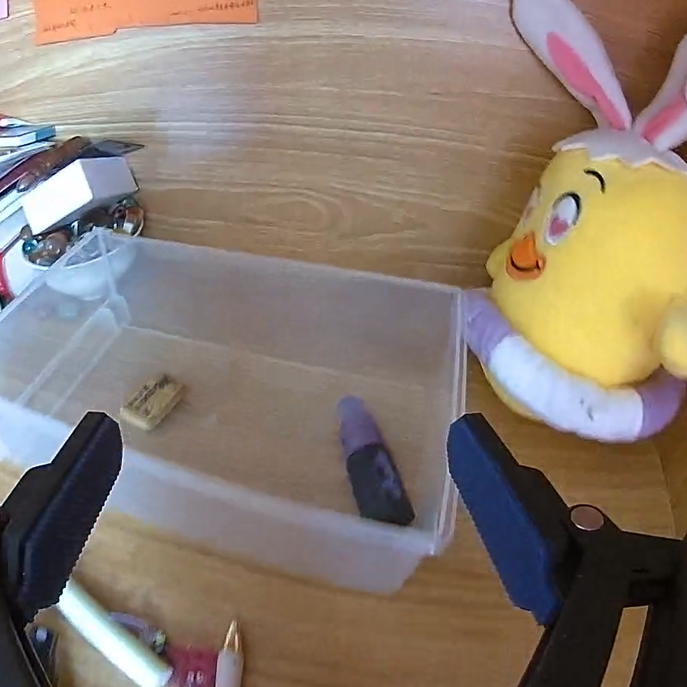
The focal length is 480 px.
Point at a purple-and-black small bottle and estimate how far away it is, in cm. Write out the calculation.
Position in the image: (371, 464)
Edge pixels: (345, 472), (392, 455)
Size in the image = sqrt((392 - 345)**2 + (472 - 455)**2) = 50 px
True size ~ 2.6 cm
Depth = focal length * true size / size in the image = 480 * 2.6 / 50 = 25.0 cm
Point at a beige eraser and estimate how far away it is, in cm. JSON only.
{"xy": [153, 399], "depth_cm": 28.6}
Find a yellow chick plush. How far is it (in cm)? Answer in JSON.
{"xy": [606, 279], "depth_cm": 19.0}
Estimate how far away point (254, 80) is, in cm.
32.7
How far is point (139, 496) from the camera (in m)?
0.206
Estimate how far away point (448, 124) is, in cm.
30.9
